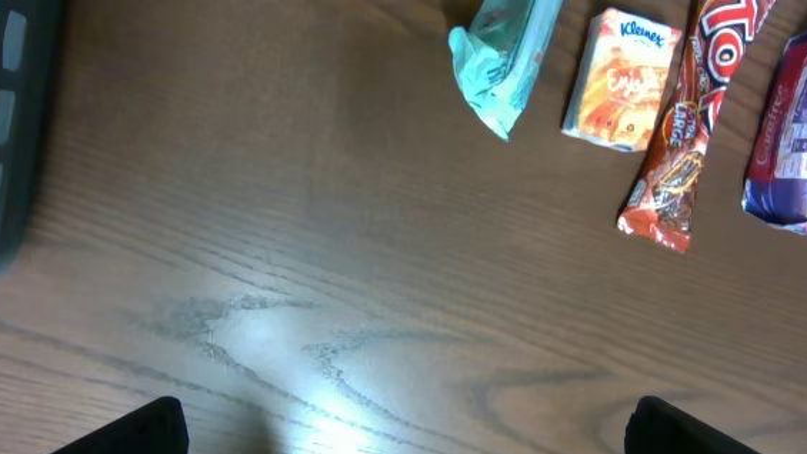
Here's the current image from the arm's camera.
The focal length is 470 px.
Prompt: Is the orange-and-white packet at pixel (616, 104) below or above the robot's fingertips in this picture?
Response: The orange-and-white packet at pixel (616, 104) appears above the robot's fingertips in the picture.

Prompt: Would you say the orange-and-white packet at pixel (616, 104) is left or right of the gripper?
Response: The orange-and-white packet at pixel (616, 104)? right.

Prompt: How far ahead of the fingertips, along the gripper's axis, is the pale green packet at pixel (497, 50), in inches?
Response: Still 8.5 inches.

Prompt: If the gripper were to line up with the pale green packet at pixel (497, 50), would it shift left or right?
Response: right

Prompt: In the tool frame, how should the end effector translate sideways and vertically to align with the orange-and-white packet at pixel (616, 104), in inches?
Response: You'd move 5.0 inches right and 1.3 inches up.

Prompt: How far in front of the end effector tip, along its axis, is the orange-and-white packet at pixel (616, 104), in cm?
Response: Looks like 22.3 centimetres.

